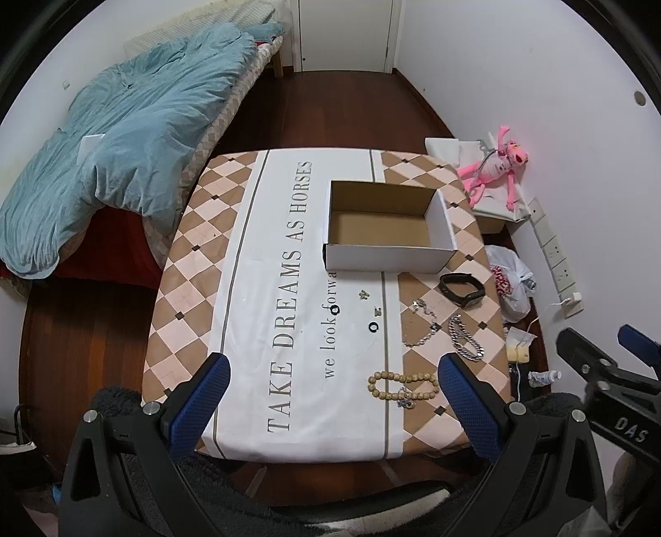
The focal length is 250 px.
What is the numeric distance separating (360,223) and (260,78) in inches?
91.96

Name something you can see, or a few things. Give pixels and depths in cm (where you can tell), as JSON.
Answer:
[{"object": "thick silver chain", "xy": [466, 342]}, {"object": "checked cloth", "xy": [198, 248], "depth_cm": 39.3}, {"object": "wooden bead bracelet", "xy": [403, 386]}, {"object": "black wristband", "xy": [460, 289], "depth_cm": 36.9}, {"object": "thin silver chain", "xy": [423, 326]}, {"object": "empty open cardboard box", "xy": [383, 226], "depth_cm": 41.4}]

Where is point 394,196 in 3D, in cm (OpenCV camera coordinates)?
(10.2, -13.8, 38.9)

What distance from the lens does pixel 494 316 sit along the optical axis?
349mm

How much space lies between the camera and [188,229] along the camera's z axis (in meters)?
0.411

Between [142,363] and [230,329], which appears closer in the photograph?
[230,329]

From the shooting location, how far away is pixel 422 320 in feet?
1.141

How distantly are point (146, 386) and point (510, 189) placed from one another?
1201mm

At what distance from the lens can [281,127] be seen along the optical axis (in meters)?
1.292

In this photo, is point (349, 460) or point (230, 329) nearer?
point (349, 460)

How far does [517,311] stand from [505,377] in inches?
21.36

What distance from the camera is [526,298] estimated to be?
0.696m

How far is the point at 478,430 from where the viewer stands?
0.068m

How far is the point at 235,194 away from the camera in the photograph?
44.8 centimetres

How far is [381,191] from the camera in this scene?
383mm

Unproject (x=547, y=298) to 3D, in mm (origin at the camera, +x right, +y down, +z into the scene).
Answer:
(777, 62, 669)

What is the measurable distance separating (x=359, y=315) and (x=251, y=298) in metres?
0.157

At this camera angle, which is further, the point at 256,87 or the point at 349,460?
the point at 256,87
